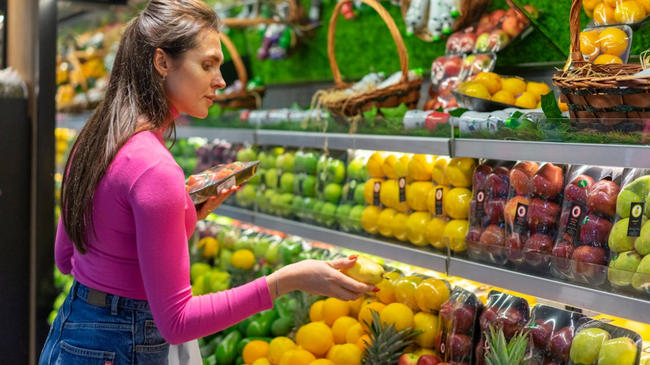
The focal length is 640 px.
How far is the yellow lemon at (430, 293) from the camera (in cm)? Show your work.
Endpoints: (414, 294), (450, 294)
True size ≈ 11.8 cm
Size in the image = 450 − 414 = 36 px
Depth = focal length × true size / size in the image = 640 × 11.8 / 36 = 209.8 cm
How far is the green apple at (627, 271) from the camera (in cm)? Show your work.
Endpoints: (625, 251), (625, 286)
True size ≈ 8.8 cm
Size in the image = 286 − 251 = 35 px
Depth = focal length × true size / size in the image = 640 × 8.8 / 35 = 160.9 cm
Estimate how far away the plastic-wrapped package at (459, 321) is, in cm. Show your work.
Endpoints: (464, 289), (453, 364)
True size ≈ 23.3 cm
Size in the image = √((464 − 453)² + (364 − 289)²) = 76 px
Depth = focal length × true size / size in the image = 640 × 23.3 / 76 = 196.2 cm
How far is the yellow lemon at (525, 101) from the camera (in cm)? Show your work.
Endpoints: (515, 100), (539, 100)
True size ≈ 8.2 cm
Size in the image = 539 − 515 = 24 px
Depth = focal length × true size / size in the image = 640 × 8.2 / 24 = 218.7 cm
